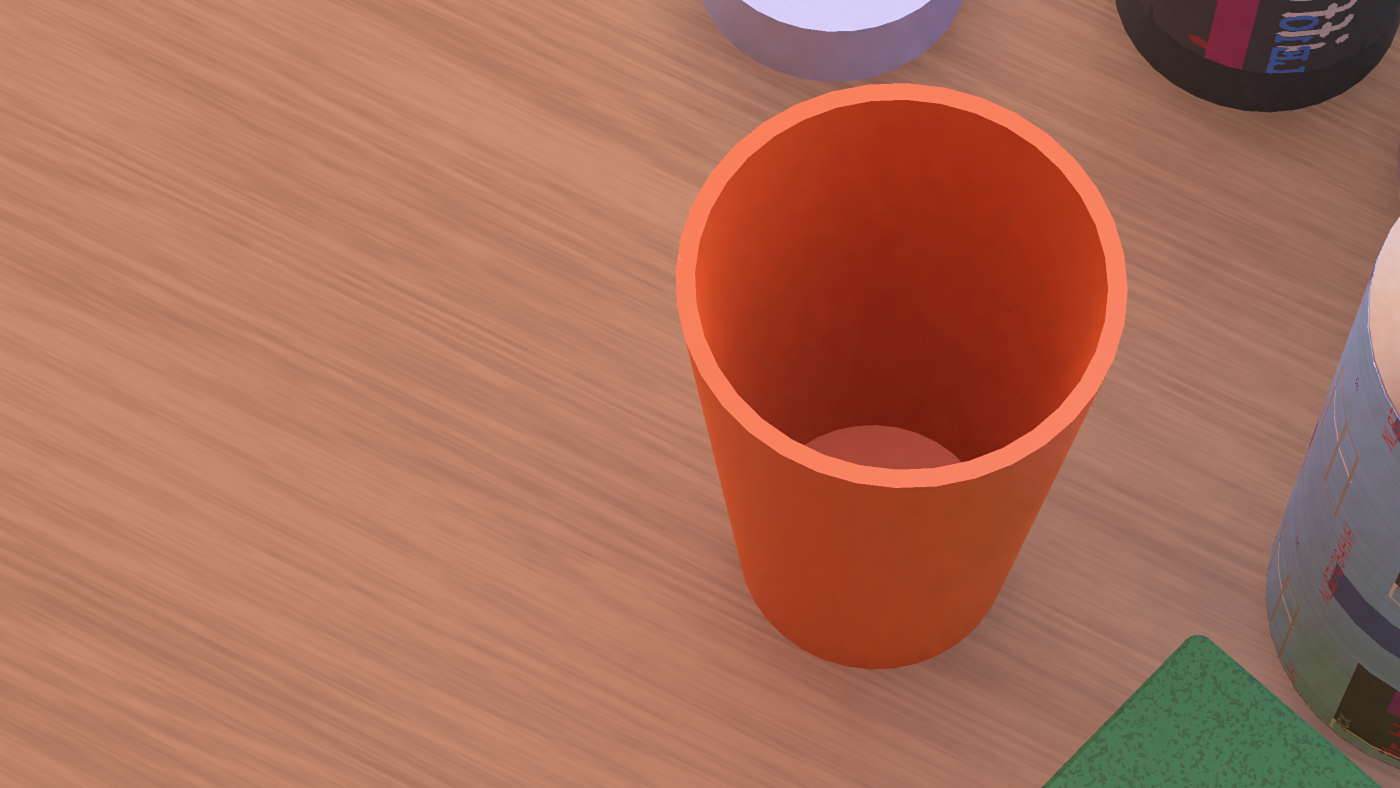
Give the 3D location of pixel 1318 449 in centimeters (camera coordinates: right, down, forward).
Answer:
(10.1, 0.9, 60.3)

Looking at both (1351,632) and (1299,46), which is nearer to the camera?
(1351,632)

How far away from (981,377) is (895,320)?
1.8 centimetres

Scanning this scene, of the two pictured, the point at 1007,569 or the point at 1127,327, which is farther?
the point at 1127,327

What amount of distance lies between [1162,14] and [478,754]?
0.19 m

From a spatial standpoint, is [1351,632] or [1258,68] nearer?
[1351,632]

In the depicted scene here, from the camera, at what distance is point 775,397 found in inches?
25.56

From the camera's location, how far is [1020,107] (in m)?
0.71

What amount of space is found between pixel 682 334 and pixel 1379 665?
14.8cm

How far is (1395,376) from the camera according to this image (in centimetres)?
55.1

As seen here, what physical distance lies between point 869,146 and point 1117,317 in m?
0.05

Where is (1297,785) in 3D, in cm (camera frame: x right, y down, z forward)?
(9.9, 6.5, 61.0)

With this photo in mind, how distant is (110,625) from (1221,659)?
0.20 m

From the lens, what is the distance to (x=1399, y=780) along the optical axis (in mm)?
650

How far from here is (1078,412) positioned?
0.56 m

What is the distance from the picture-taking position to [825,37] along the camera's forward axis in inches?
27.31

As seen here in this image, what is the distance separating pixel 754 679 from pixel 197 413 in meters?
0.12

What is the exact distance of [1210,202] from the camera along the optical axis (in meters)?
0.70

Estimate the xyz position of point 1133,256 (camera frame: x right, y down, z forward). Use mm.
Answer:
(81, -26, 693)

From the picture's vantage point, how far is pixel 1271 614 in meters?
0.65

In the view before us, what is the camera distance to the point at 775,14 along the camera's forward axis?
0.69 m
